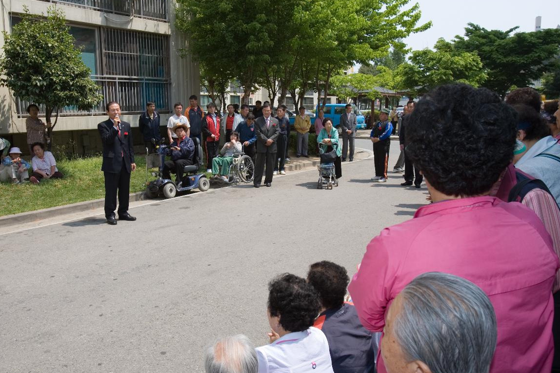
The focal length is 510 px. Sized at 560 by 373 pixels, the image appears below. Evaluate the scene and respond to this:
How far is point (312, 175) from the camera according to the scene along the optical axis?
568 inches

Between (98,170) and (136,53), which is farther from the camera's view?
(136,53)

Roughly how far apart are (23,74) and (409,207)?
900 cm

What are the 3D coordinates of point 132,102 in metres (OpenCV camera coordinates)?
(-4.72, -2.71, 16.46)

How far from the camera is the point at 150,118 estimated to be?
47.2ft

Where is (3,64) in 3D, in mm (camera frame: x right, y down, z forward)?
(-6356, -2804, 11888)

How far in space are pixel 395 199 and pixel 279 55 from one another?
811 cm

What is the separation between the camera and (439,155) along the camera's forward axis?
1775 mm

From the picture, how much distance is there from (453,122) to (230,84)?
3874 centimetres

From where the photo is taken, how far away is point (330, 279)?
10.5 feet

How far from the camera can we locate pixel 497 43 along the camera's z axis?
41035mm

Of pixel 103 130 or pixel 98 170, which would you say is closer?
pixel 103 130

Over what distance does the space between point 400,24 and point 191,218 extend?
18733 millimetres

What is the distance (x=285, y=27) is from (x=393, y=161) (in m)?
5.89

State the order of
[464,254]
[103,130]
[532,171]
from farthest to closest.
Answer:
[103,130] > [532,171] > [464,254]

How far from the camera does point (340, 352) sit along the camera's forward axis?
2971 millimetres

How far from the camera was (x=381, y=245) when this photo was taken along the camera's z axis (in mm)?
1662

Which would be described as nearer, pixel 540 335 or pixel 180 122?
pixel 540 335

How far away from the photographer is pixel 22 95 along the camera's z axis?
38.5 feet

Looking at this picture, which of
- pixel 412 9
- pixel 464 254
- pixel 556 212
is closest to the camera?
pixel 464 254

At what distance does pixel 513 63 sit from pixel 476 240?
142 feet

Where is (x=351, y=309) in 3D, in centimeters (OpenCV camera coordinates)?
(45, 77, 316)

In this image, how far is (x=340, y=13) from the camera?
17.7m
